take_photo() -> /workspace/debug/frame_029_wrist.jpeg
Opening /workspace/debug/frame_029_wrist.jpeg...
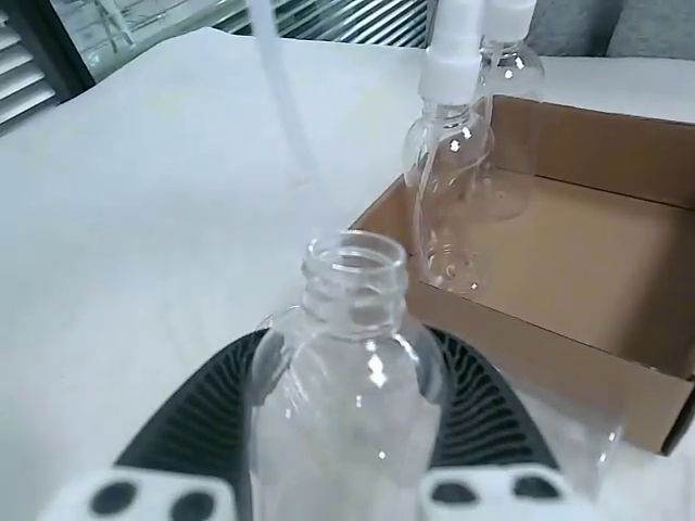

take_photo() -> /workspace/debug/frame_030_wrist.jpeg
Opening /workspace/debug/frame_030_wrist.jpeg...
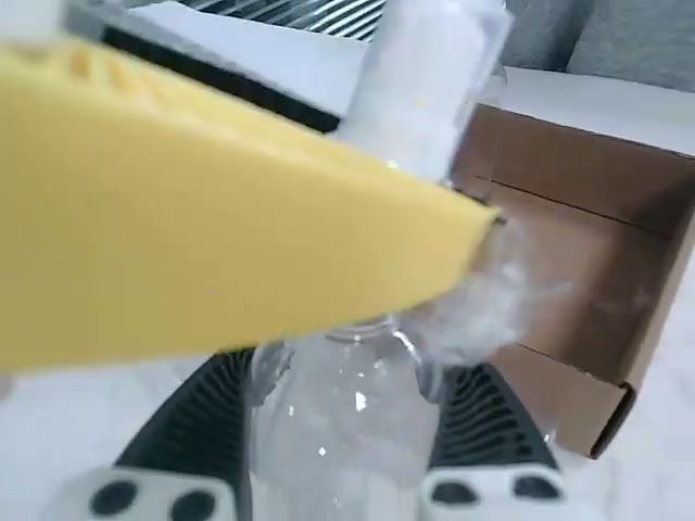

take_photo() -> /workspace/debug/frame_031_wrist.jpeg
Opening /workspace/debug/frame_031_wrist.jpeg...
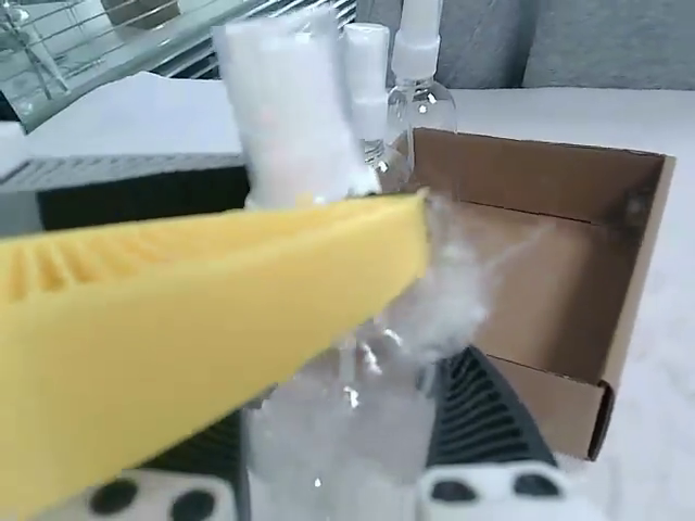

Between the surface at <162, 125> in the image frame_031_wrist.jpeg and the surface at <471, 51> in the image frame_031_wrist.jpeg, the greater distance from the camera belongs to the surface at <162, 125> in the image frame_031_wrist.jpeg.
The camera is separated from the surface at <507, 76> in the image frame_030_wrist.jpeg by 44.3 cm.
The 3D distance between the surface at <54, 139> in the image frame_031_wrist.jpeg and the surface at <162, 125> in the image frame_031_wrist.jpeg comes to 15.0 cm.
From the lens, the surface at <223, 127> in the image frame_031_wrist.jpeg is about 54.3 cm away.
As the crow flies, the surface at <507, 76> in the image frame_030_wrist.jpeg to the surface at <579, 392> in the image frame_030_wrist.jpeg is 34.1 cm.
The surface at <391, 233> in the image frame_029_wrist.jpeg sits 26.9 cm from the camera.
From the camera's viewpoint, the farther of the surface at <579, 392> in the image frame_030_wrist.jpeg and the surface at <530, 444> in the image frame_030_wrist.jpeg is the surface at <579, 392> in the image frame_030_wrist.jpeg.
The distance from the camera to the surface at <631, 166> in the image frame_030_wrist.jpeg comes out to 26.6 cm.
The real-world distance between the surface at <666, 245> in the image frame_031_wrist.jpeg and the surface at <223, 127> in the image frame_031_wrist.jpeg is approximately 43.9 cm.
